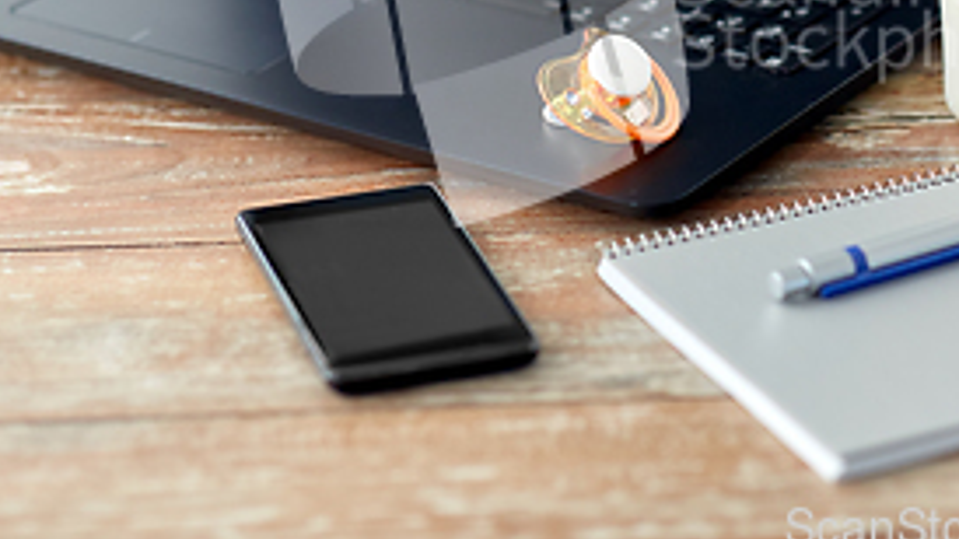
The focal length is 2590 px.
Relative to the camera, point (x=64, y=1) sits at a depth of 844 millimetres.
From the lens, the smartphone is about 690 millimetres away.
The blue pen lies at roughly 691 millimetres from the camera.
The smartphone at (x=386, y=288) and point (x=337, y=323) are 20 millimetres apart.
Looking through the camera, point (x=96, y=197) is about 756 millimetres away.
